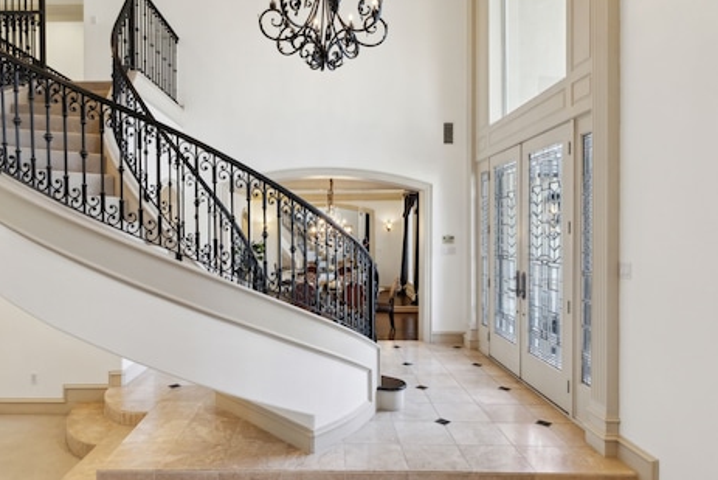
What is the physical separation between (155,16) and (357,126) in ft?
9.91

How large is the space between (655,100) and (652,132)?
0.65 ft

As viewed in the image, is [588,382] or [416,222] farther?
[416,222]

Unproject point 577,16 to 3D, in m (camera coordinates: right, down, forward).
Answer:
(1.75, -1.80, 4.10)

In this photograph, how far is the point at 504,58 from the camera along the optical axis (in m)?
6.20

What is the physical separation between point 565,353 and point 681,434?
1354mm

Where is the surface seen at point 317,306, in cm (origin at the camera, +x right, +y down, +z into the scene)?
(-34, 52, 382)

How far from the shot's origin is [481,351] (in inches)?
258

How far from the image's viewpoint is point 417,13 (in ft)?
22.5

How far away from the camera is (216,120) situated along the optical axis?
263 inches

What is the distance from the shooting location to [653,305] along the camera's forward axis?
126 inches

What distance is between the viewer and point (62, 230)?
9.08 feet

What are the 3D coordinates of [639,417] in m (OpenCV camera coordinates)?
(1.83, 1.16, 3.37)

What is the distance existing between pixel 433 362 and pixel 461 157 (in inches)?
112

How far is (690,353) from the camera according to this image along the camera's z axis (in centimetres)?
289

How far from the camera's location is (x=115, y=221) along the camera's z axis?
3.10 meters

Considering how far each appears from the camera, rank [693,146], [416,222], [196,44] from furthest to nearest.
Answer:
[416,222]
[196,44]
[693,146]

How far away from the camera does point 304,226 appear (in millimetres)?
3628

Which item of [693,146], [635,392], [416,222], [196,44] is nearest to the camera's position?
[693,146]

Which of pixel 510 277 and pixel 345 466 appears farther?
pixel 510 277

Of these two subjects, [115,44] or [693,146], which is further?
[115,44]

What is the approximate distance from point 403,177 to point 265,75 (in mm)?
2394

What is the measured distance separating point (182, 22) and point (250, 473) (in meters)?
5.98
